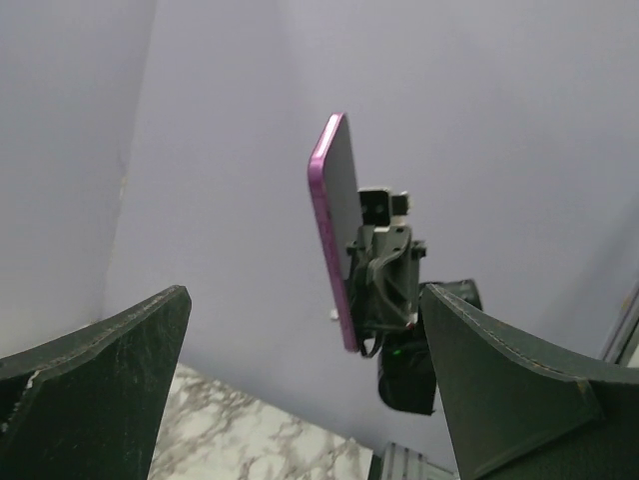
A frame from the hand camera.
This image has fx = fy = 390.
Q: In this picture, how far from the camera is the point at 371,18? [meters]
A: 0.703 meters
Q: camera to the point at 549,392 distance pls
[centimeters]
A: 6.7 centimeters
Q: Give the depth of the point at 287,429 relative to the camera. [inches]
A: 31.2 inches
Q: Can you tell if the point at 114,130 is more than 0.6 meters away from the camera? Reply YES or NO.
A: YES
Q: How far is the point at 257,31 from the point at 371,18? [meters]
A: 0.225 meters
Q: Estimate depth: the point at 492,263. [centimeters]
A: 72.0 centimeters
